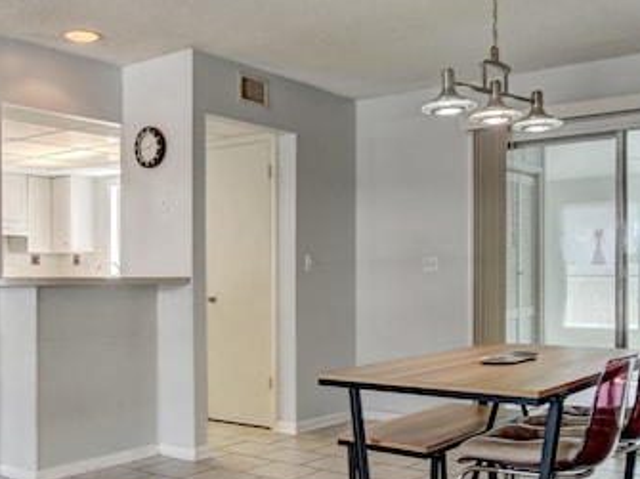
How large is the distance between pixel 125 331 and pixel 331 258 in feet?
6.19

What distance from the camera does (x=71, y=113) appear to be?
15.3 ft

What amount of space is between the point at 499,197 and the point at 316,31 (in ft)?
6.15

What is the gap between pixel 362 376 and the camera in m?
2.88

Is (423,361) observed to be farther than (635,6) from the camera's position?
No

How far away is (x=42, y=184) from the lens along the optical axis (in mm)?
8242

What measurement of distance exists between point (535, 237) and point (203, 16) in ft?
9.03

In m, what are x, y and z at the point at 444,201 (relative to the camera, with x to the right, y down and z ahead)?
(0.88, -0.27, 5.77)

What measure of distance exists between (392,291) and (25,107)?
2958 mm

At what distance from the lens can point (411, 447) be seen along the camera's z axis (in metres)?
2.93

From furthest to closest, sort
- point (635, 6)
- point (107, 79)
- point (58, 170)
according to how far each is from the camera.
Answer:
point (58, 170), point (107, 79), point (635, 6)

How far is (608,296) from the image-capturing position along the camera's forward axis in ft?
17.0

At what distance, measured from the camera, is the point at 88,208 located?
8244 millimetres

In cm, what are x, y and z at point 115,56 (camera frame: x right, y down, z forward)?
(-125, -112, 473)

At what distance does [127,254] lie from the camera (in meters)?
4.93

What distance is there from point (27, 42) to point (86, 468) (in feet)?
7.99

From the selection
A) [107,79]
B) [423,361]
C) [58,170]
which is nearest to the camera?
[423,361]

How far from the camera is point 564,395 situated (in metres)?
2.64

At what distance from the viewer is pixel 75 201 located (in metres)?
8.20

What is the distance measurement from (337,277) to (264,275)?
64cm

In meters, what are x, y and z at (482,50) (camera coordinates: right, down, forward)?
(0.97, -1.14, 4.93)

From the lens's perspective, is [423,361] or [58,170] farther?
[58,170]
